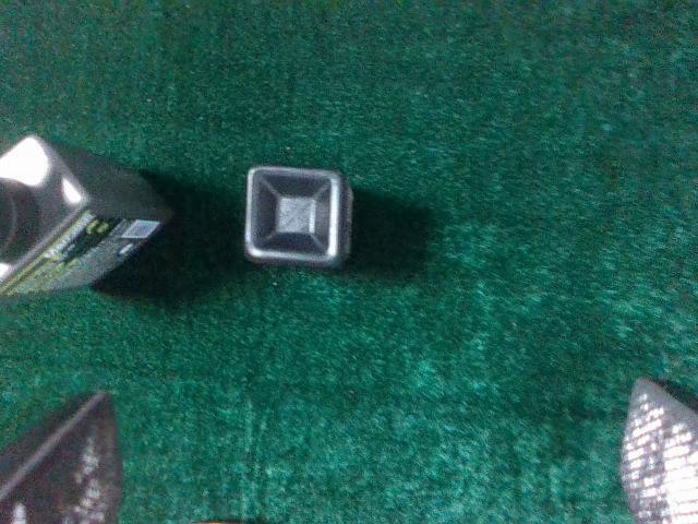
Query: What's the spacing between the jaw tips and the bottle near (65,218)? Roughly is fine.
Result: The bottle near (65,218) lies roughly 17 centimeters from the fingertips.
